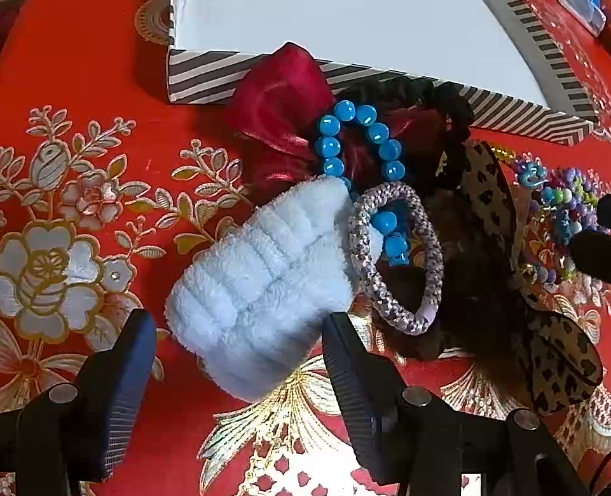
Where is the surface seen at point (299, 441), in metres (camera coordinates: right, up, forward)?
(0.000, -0.077, 0.143)

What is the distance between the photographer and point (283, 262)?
124mm

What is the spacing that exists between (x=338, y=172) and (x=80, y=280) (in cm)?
11.5

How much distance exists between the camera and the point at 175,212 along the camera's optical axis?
15.8 centimetres

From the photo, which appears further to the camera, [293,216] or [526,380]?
[526,380]

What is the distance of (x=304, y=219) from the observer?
132 mm

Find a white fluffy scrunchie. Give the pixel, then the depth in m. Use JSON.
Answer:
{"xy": [262, 283], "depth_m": 0.120}

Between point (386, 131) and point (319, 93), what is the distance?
0.107 ft

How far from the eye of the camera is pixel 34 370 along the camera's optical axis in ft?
0.389

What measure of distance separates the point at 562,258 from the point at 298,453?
0.209m

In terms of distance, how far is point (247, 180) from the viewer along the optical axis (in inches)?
6.81

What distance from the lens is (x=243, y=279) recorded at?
11.9 centimetres

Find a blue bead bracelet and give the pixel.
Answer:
(360,137)

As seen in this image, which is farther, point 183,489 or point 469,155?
point 469,155

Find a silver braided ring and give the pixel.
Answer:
(402,258)

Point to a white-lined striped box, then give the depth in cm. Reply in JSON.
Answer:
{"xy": [376, 77], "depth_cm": 17.3}

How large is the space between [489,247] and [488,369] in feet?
0.204

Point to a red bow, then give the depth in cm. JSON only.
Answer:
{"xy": [281, 99], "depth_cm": 15.3}

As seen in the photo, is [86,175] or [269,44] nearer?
[86,175]

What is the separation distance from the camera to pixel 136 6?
7.58 inches

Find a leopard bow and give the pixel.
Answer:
[554,359]

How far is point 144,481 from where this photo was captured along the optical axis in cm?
11.9

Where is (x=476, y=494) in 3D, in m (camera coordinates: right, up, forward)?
(0.092, -0.124, 0.157)
